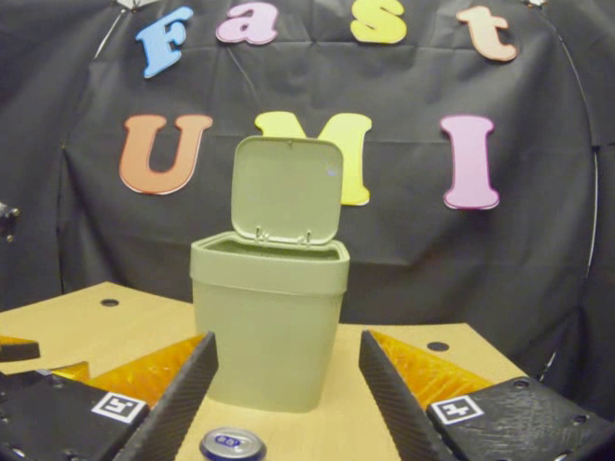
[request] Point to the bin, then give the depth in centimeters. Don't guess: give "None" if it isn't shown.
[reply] (270,329), 34.2 cm
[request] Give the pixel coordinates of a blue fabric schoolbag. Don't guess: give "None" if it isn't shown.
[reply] None
